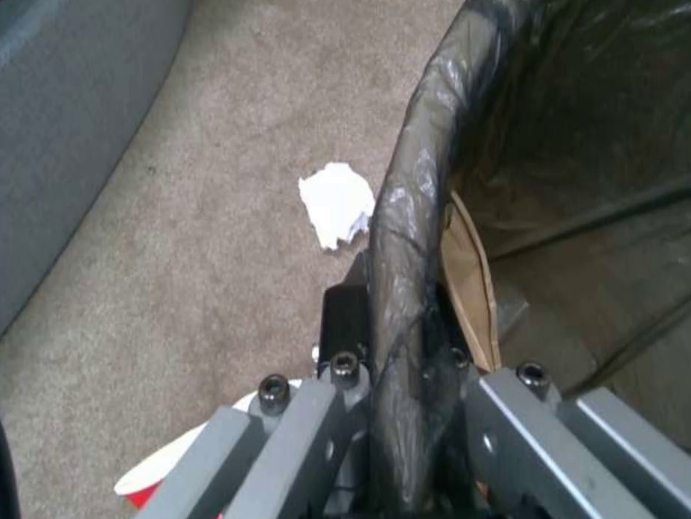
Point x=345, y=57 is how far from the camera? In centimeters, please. 67.0 centimeters
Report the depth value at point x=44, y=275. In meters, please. 0.465 meters
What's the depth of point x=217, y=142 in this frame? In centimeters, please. 57.5 centimeters
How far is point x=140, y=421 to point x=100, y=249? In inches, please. 7.7 inches
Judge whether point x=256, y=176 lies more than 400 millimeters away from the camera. yep
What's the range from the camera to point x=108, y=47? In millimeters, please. 488 millimeters
